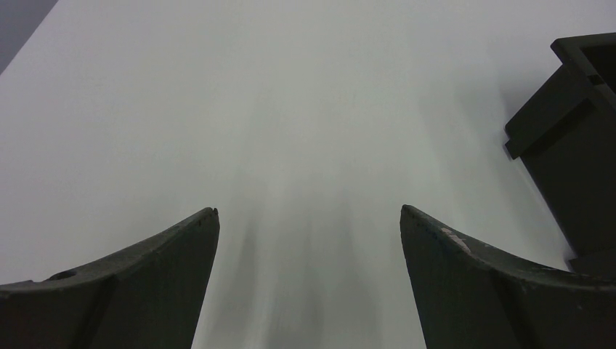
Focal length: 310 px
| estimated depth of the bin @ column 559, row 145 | 20.2 centimetres |
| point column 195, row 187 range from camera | 21.6 centimetres |
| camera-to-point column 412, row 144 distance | 24.1 centimetres |
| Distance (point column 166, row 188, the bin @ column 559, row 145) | 26.3 centimetres |
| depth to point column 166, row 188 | 21.5 centimetres |
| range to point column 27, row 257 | 18.9 centimetres |
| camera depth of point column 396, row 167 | 23.1 centimetres |
